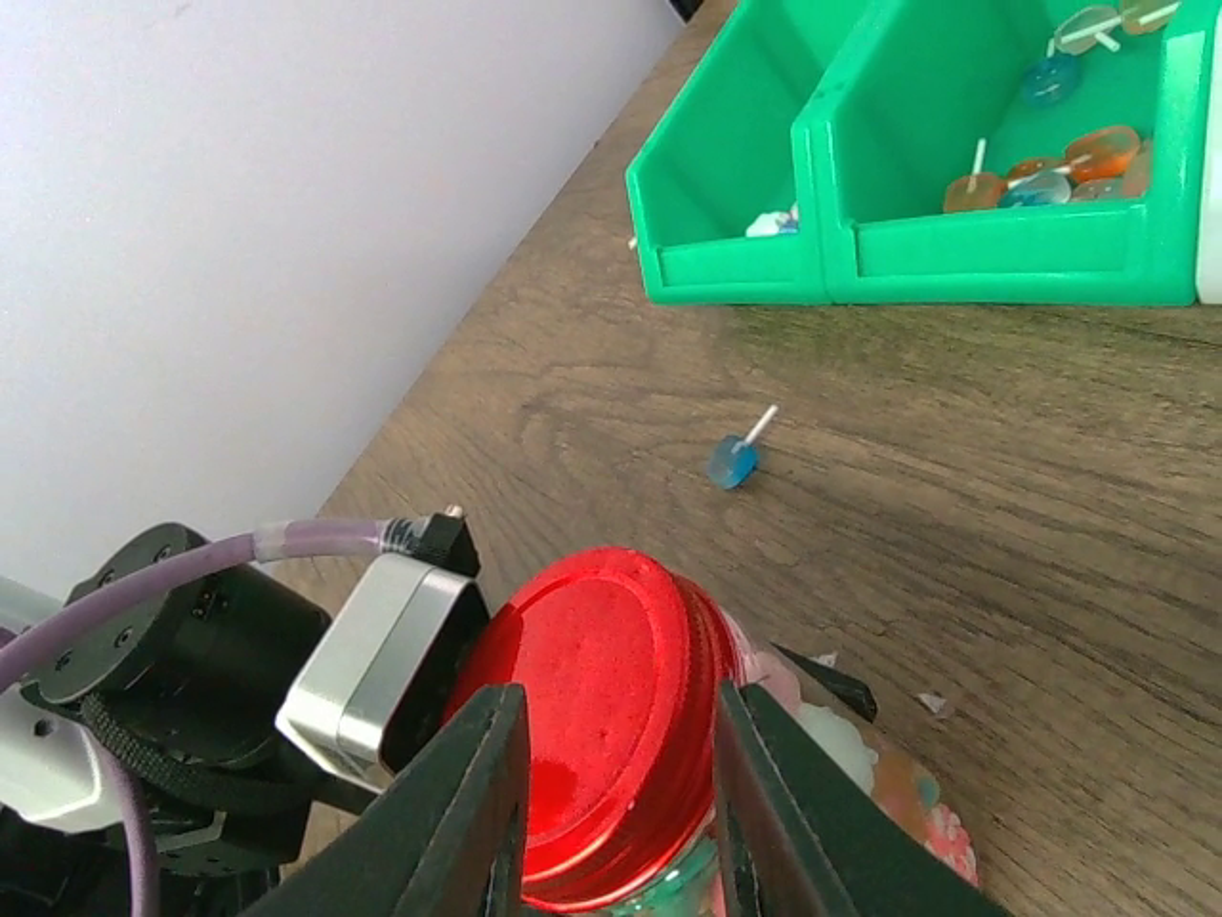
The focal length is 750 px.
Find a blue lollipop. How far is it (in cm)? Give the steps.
Pixel: (736, 457)
Edge pixels: (712, 481), (767, 426)
Span in pixels = sqrt((767 - 712)**2 + (481 - 426)**2) = 78 px
Physical span ~ 3.4 cm
Depth = focal length * physical span / span in pixels = 750 * 3.4 / 78 = 32.7 cm
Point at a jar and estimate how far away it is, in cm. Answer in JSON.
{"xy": [621, 650], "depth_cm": 12.6}
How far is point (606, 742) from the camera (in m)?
0.117
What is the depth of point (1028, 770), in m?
0.188
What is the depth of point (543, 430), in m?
0.453
